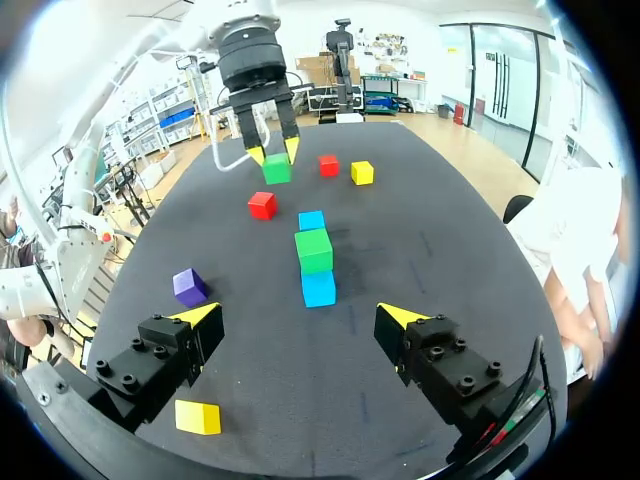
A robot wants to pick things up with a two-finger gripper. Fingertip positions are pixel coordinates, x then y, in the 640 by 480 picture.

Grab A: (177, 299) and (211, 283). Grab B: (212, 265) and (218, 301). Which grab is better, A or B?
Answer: A

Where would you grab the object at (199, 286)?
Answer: [[198, 317], [204, 265]]

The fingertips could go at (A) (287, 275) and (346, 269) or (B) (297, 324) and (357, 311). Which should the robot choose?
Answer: A

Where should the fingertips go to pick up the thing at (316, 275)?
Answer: [[290, 274], [342, 267]]

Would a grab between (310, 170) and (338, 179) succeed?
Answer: No

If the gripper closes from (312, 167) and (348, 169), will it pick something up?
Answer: Yes

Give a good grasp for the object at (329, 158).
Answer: [[314, 171], [341, 167]]

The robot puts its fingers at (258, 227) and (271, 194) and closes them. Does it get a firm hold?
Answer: Yes

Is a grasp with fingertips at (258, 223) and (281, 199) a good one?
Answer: Yes

